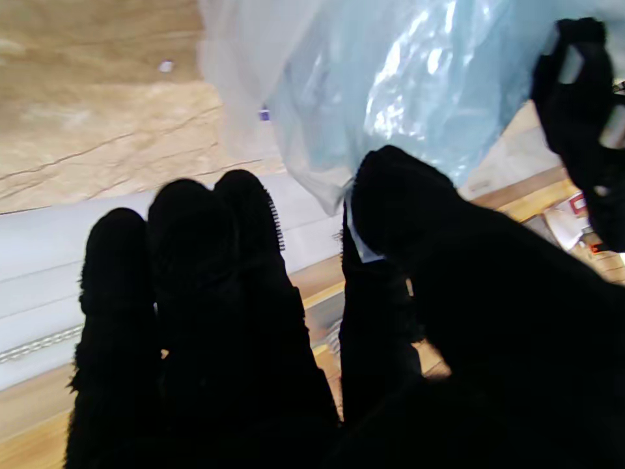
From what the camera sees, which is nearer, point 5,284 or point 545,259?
point 545,259

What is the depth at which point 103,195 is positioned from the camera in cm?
28.1

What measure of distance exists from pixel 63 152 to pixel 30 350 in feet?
0.51

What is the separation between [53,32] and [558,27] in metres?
0.20

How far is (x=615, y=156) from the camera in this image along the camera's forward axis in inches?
5.95

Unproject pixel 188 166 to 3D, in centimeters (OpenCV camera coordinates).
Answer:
(-10.6, -5.8, 29.4)

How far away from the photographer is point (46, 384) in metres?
0.25

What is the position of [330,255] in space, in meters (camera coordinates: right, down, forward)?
(0.021, 0.026, 0.446)

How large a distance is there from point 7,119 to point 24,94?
0.070 feet

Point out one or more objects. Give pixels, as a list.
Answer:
- film (385, 98)

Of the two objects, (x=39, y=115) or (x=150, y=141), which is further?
(x=150, y=141)

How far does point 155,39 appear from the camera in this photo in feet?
0.50

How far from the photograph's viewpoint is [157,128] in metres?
0.22

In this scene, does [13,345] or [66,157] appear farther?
[13,345]

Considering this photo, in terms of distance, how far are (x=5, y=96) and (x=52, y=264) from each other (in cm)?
16.6

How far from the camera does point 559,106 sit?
6.45 inches

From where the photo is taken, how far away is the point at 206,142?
268 millimetres

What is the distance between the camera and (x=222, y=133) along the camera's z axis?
0.871ft
